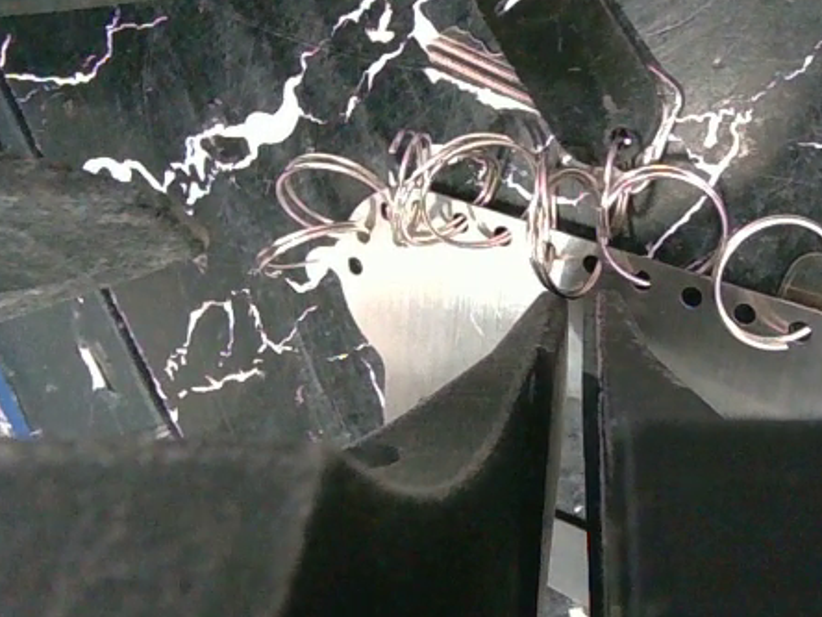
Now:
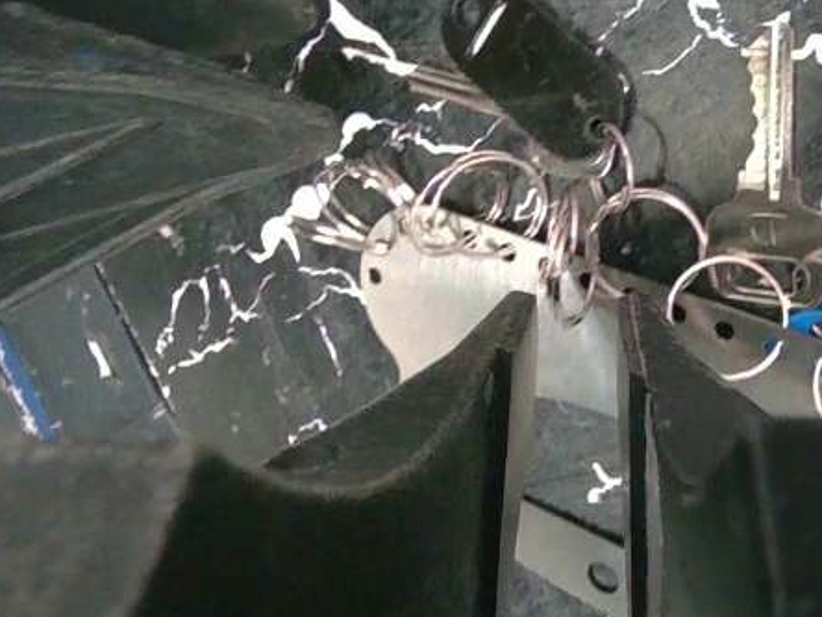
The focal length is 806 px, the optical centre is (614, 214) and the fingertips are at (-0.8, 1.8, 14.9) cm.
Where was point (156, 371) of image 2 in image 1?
[163, 393]
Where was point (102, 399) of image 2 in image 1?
[93, 411]
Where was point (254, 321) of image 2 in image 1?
[288, 355]
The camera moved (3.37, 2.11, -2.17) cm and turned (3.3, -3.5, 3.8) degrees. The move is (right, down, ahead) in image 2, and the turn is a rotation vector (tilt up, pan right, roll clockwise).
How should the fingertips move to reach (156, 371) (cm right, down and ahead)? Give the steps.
Same point in image 1: (163, 393)
Lens distortion: small
Without the rotation = (163, 393) rotated by (-3.3, 3.5, -3.8) degrees = (233, 464)
Disparity in y = 464 - 371 = 93 px
Pixels from centre = 464 - 214 = 250 px
Depth = (focal length * move down - pixels from centre * move ahead) / disparity = (806 * 2.11 - 250 * (-2.17)) / 93 = (1700.66 - (-542.5)) / 93 = 2243.16 / 93 = 24.1 cm
Right of the camera = (x - centre x) * depth / focal length = (156 - 614) * 24.1 / 806 = -13.7 cm
Down from the camera = (y - centre y) * depth / focal length = (371 - 214) * 24.1 / 806 = 4.7 cm
Offset = (right, down, depth) - fingertips = (-13.7, 4.7, 24.1) - (-0.8, 1.8, 14.9) = (-12.9, 2.9, 9.2) cm
Between the fingers? no
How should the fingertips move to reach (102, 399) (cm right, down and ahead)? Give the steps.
Same point in image 1: (93, 411)
Lens distortion: small
Without the rotation = (93, 411) rotated by (-3.3, 3.5, -3.8) degrees = (167, 485)
Disparity in y = 485 - 399 = 86 px
Pixels from centre = 485 - 214 = 271 px
Depth = (focal length * move down - pixels from centre * move ahead) / disparity = (806 * 2.11 - 271 * (-2.17)) / 86 = (1700.66 - (-588.07)) / 86 = 2288.73 / 86 = 26.6 cm
Right of the camera: about -17.1 cm
Down from the camera: about 6.2 cm
Offset = (right, down, depth) - fingertips = (-17.1, 6.2, 26.6) - (-0.8, 1.8, 14.9) = (-16.3, 4.4, 11.7) cm
Between the fingers? no
